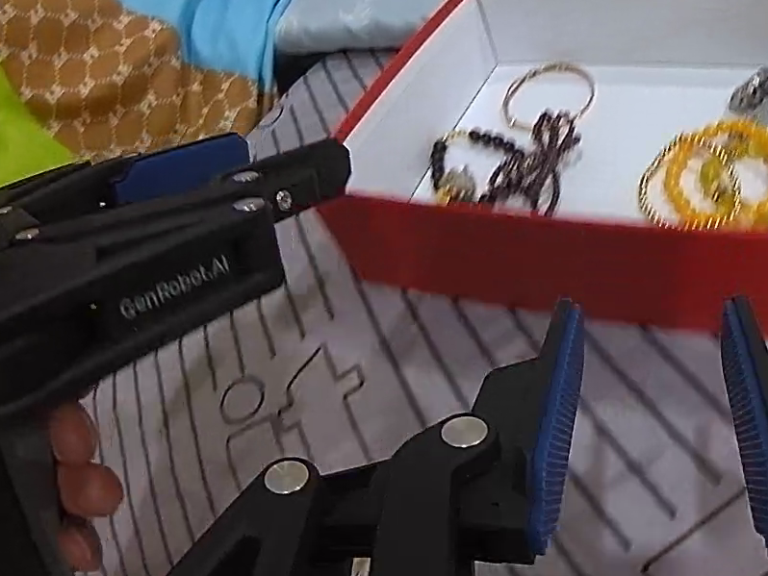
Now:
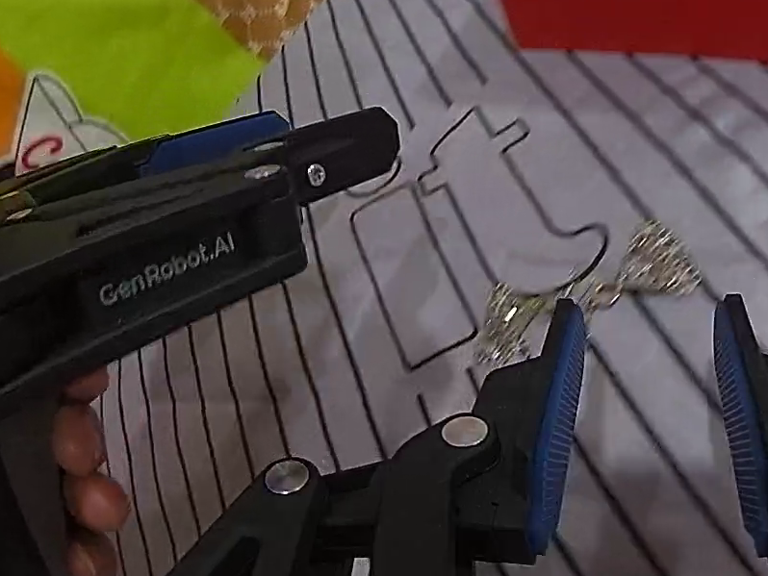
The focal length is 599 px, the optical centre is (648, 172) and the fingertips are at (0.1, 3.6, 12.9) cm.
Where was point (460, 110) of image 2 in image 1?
[311, 345]
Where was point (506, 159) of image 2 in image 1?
[346, 406]
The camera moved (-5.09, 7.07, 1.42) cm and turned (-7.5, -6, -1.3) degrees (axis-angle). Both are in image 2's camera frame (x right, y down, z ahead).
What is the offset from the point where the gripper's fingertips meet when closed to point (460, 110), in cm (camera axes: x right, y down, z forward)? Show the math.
Match in image 1: (311, 345)
Lens distortion: too large to triangulate
Depth ≈ 24.5 cm
Right of the camera ≈ -8.0 cm
Down from the camera ≈ -2.7 cm
From the fingertips = (right, down, depth) - fingertips = (-8.0, -2.7, 24.5) - (0.1, 3.6, 12.9) = (-8.1, -6.3, 11.6) cm
Between the fingers? no
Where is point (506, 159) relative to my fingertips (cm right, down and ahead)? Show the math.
Match in image 1: (346, 406)
Lens distortion: too large to triangulate
Depth ≈ 22.1 cm
Right of the camera ≈ -5.4 cm
Down from the camera ≈ -0.5 cm
From the fingertips = (right, down, depth) - fingertips = (-5.4, -0.5, 22.1) - (0.1, 3.6, 12.9) = (-5.5, -4.1, 9.2) cm
Between the fingers? no
